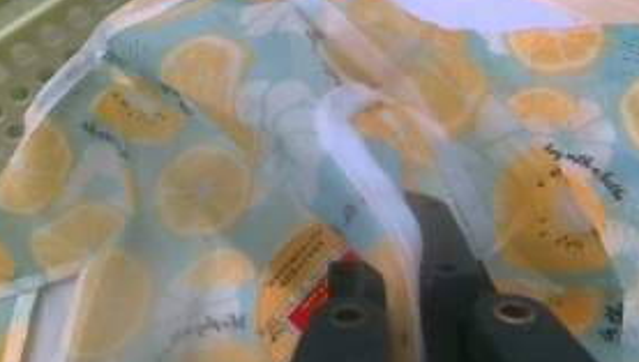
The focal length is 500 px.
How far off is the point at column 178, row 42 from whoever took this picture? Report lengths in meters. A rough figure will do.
0.16
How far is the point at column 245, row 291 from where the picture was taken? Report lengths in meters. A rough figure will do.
0.21
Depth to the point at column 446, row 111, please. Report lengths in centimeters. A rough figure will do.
16
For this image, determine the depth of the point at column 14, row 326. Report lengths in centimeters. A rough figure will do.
23
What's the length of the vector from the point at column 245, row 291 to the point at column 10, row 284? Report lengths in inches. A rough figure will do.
4
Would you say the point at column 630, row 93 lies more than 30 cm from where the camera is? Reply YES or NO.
NO.
